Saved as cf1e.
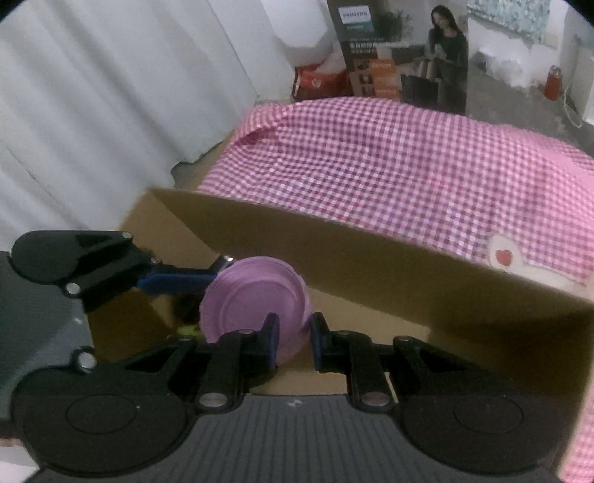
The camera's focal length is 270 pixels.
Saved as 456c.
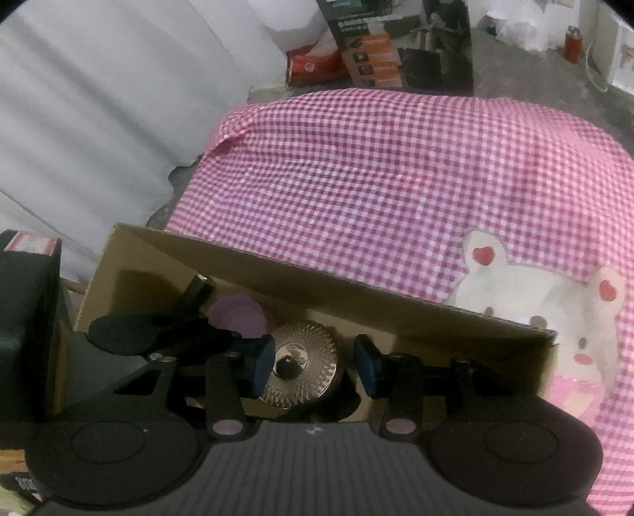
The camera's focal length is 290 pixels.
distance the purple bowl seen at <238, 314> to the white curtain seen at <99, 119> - 1.030 meters
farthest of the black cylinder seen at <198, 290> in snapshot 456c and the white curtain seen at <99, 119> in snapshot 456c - the white curtain
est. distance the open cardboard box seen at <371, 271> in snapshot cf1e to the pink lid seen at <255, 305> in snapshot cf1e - 0.065 meters
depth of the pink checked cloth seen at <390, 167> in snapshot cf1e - 0.258 meters
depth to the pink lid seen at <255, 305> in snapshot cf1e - 0.149 meters
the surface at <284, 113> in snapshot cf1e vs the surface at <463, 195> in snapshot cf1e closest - the surface at <463, 195> in snapshot cf1e
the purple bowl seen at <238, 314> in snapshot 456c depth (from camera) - 0.230 meters
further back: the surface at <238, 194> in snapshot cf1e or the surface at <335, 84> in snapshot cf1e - the surface at <335, 84> in snapshot cf1e
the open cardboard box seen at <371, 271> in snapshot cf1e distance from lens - 0.144 meters
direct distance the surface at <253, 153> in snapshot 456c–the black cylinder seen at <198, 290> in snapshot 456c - 0.166 meters
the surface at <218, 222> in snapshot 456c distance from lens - 0.309 meters
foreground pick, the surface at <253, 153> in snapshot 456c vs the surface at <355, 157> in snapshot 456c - the surface at <355, 157> in snapshot 456c
